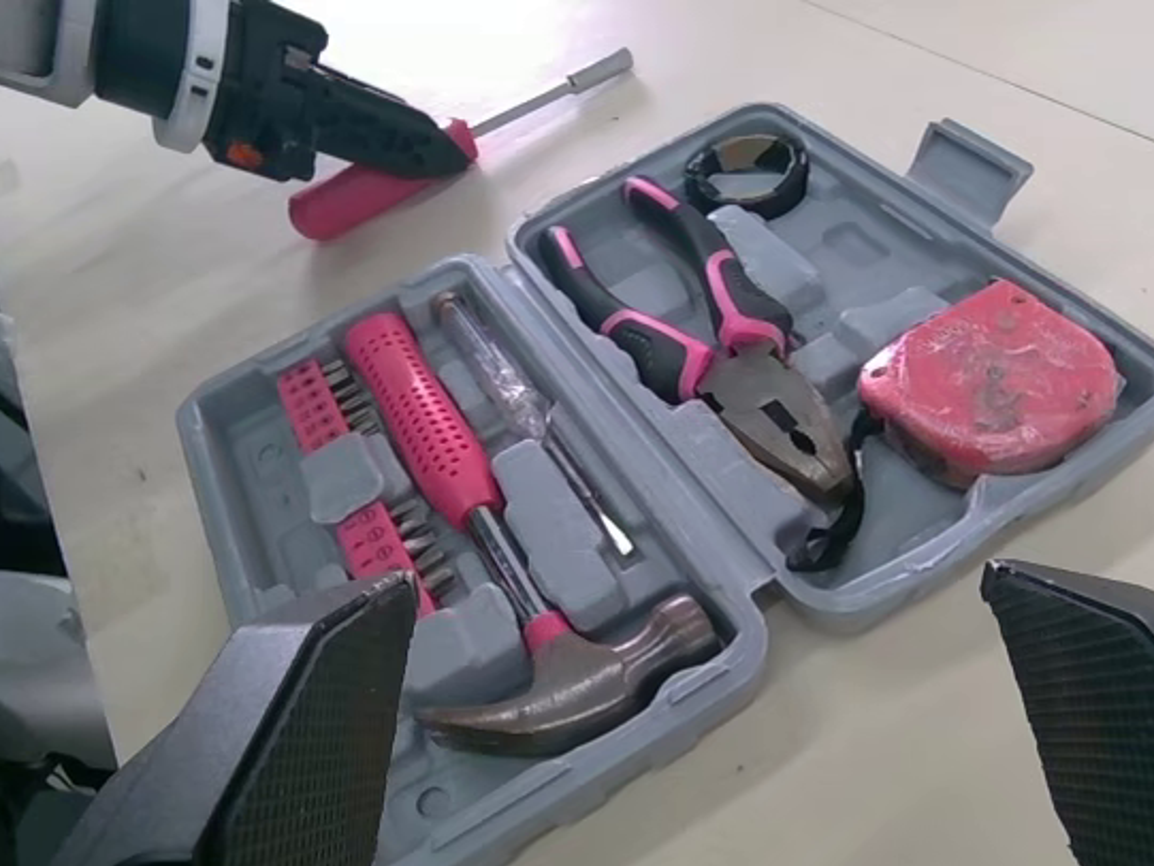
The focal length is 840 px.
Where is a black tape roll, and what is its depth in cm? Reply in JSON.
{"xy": [743, 158], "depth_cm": 31.9}
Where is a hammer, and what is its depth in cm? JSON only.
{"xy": [587, 687], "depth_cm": 19.7}
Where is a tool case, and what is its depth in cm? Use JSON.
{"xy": [877, 250], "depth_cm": 27.3}
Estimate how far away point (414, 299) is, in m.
0.30
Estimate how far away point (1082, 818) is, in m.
0.08
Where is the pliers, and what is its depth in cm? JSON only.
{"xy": [773, 410], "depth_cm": 23.7}
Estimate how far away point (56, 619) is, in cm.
38.5
